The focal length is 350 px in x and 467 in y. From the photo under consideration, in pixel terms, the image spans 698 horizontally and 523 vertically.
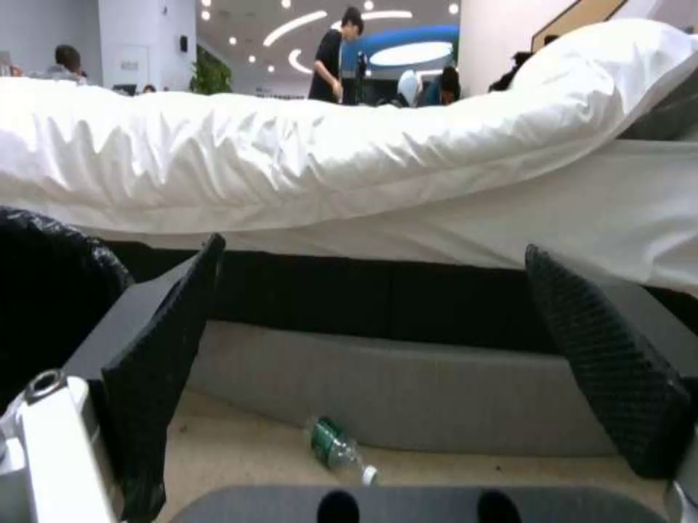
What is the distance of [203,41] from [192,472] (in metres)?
5.79

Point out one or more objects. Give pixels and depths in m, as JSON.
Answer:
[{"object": "green-labelled bottle", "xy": [336, 449], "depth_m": 0.678}]

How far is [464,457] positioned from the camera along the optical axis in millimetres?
750

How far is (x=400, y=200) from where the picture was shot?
641 millimetres

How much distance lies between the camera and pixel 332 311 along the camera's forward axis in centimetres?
74.2

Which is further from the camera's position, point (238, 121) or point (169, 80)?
point (169, 80)

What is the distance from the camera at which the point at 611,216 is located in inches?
25.79

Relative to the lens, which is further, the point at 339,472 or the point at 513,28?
the point at 513,28

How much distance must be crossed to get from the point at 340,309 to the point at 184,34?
17.387ft

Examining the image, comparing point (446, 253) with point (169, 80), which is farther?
point (169, 80)

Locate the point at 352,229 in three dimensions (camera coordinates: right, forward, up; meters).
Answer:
(0.004, 0.667, 0.047)

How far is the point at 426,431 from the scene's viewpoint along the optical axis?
0.74m

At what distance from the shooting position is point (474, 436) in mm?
749

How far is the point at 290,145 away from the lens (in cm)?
65.7

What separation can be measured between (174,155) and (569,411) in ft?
2.90

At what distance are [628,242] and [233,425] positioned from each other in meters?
0.84

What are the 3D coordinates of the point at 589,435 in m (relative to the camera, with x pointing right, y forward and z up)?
(0.511, 0.750, -0.276)

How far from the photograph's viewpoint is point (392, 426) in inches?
29.51
